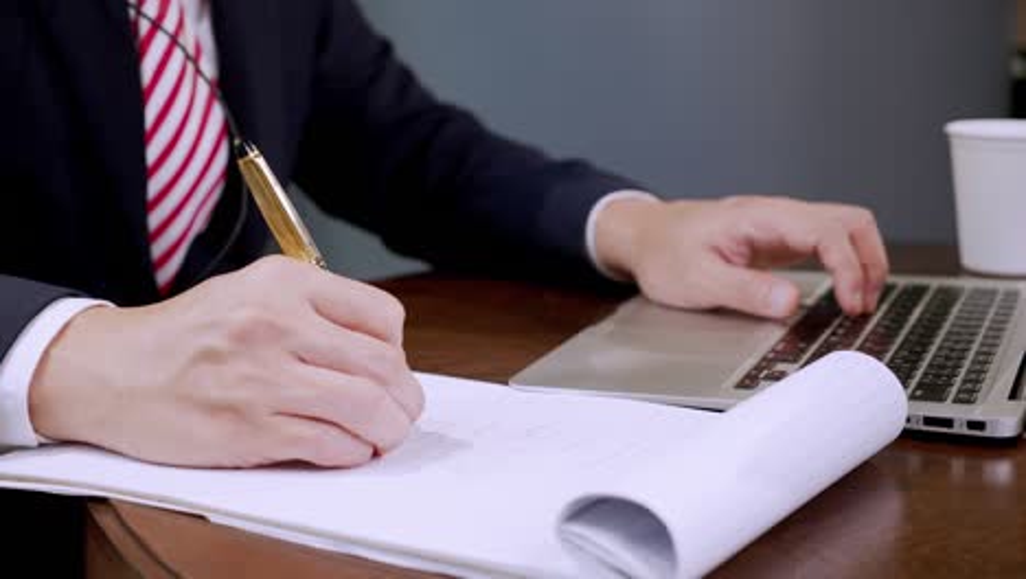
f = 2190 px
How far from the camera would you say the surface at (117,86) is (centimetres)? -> 95
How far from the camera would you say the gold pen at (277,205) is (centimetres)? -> 80
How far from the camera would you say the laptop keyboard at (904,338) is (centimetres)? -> 86
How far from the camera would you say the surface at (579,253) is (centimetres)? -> 104
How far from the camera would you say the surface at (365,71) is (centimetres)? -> 116
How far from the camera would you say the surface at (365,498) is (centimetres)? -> 69
